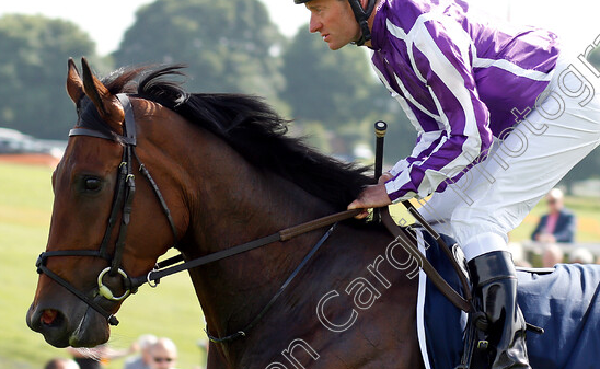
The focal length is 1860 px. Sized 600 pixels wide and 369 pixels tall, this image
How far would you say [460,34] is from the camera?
18.9ft

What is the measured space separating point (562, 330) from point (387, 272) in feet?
1.96

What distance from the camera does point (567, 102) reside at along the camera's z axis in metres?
6.18

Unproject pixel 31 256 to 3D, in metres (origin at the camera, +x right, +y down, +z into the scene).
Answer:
(-7.11, 1.91, 49.34)

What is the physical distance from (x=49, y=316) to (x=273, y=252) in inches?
33.4

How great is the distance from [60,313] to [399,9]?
1.42 m

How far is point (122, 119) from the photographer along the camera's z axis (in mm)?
5740

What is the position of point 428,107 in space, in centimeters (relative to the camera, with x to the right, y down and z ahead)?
(43, -25, 614)

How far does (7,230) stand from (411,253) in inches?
1927

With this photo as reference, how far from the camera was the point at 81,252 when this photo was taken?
5558 millimetres

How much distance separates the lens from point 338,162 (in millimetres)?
6328

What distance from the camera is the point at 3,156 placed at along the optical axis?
247ft

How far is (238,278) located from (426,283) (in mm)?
604

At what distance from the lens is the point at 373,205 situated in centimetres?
594

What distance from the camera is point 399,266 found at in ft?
19.8

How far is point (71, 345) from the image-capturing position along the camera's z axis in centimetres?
554

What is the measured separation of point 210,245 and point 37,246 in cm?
4699

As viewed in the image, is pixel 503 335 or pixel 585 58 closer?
pixel 503 335

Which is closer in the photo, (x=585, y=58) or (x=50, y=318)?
(x=50, y=318)

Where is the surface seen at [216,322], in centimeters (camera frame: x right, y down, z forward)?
(-27, 44, 598)

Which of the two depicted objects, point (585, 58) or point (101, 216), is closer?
point (101, 216)
